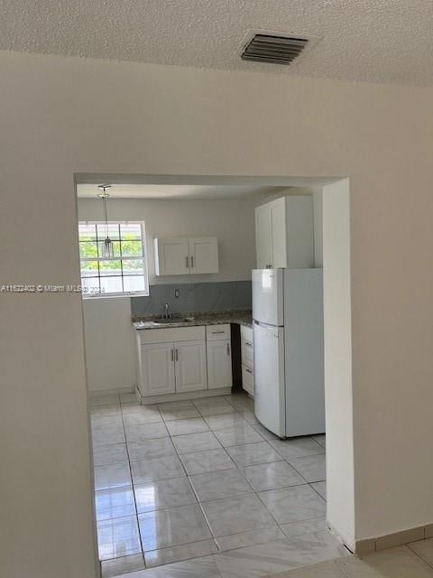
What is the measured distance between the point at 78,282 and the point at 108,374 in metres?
3.66

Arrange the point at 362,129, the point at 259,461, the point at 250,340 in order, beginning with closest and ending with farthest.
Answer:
the point at 362,129 → the point at 259,461 → the point at 250,340

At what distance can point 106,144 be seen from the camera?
1858mm

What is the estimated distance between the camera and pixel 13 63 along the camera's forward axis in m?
1.74

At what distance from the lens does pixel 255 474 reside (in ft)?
10.6

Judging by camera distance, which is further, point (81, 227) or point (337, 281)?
point (81, 227)

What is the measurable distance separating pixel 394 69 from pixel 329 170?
1.75 feet

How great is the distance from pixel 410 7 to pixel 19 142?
1.54m

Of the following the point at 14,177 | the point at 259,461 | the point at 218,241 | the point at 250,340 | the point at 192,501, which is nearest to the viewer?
the point at 14,177

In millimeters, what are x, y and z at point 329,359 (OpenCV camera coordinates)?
(643, 402, 2461)

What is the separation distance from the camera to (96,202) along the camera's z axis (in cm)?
520

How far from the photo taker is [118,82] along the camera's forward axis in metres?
1.87

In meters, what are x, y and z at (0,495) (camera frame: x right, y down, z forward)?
(-0.90, 0.86, 1.81)

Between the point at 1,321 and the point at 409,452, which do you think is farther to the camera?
the point at 409,452

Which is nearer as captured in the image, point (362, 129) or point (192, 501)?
point (362, 129)

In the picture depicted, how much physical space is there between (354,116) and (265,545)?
2362 mm

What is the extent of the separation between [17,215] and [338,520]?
2316 millimetres

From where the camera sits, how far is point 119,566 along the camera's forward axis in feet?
7.47

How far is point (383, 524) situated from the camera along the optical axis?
7.77ft

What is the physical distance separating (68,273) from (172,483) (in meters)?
2.01

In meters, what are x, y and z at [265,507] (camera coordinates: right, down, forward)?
(0.32, 1.41, 2.81)

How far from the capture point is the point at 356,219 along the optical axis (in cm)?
221

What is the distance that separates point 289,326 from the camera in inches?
146
